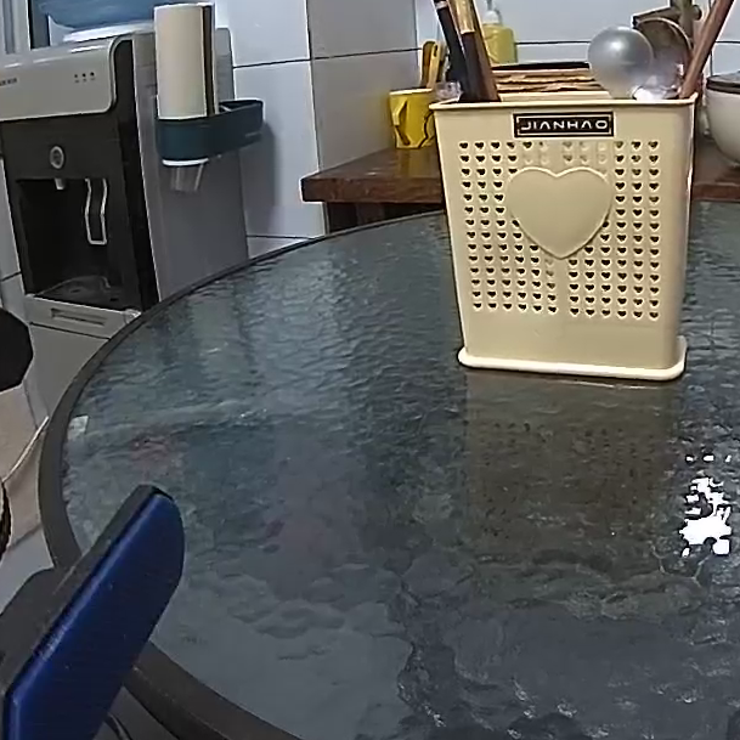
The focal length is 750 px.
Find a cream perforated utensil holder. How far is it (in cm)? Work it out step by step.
Location: (564, 192)
Endpoints: (451, 229), (686, 239)
Apparent span = √((686 - 451)² + (239 - 229)²) = 235 px
Physical span ≈ 13.3 cm
Depth = focal length · physical span / apparent span = 750 · 13.3 / 235 = 42.4 cm
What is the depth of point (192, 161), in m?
1.035
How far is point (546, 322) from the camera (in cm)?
43.2
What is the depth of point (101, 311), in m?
1.088
